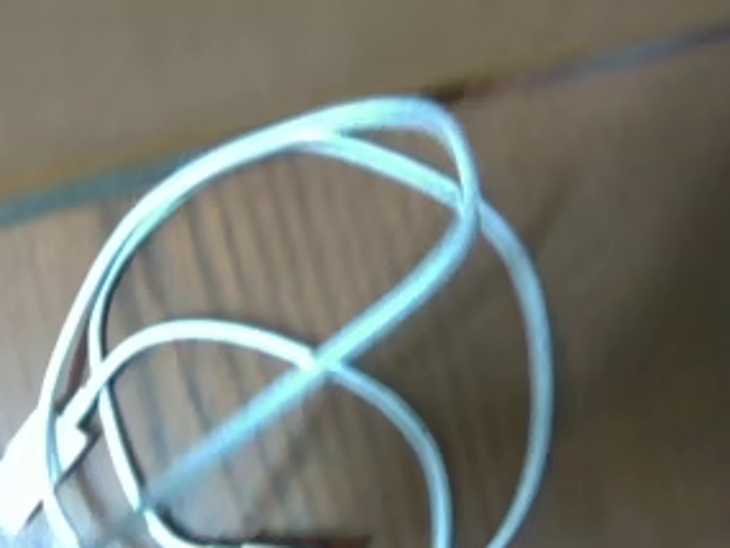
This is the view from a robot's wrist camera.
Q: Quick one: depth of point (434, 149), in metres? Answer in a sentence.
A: Along the camera's viewing axis, point (434, 149) is 0.206 meters out.
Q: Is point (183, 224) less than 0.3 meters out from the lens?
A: Yes
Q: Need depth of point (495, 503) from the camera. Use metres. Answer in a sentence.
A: From the viewpoint of this photo, point (495, 503) is 0.190 meters away.
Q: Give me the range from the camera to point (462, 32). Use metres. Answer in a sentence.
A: Measured from the camera, point (462, 32) is 0.180 meters away.
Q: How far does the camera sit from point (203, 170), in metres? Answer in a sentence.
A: Along the camera's viewing axis, point (203, 170) is 0.199 meters out.
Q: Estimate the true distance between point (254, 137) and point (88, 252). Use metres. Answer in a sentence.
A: The distance of point (254, 137) from point (88, 252) is about 0.048 meters.
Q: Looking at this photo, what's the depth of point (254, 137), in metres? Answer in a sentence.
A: Along the camera's viewing axis, point (254, 137) is 0.199 meters out.
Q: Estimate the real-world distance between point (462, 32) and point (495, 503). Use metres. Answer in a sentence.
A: Measured point to point, point (462, 32) and point (495, 503) are 0.104 meters apart.
